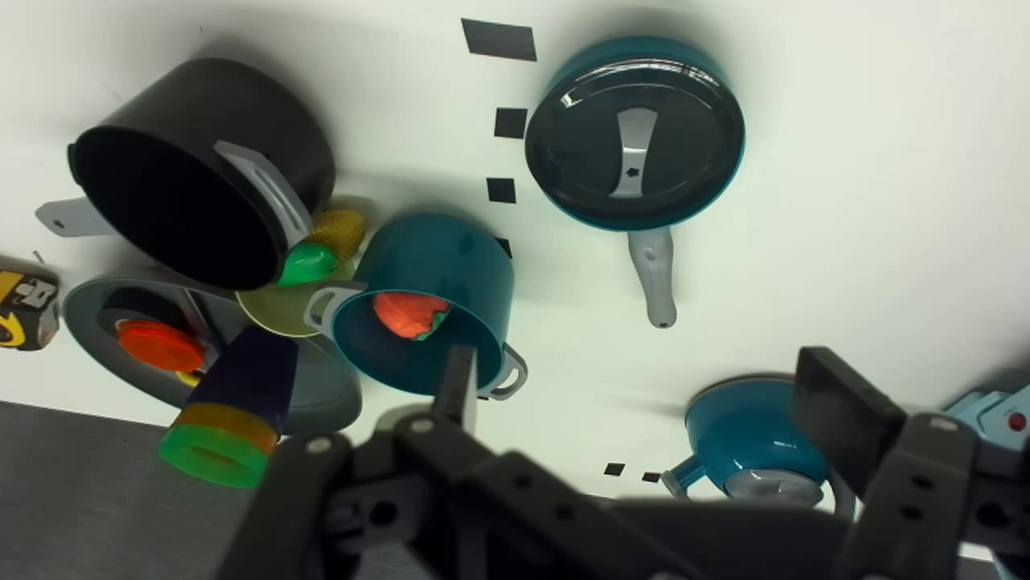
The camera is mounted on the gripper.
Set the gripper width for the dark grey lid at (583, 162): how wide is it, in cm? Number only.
11

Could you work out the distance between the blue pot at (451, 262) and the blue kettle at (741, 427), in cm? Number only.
27

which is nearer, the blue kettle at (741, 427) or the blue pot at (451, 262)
blue pot

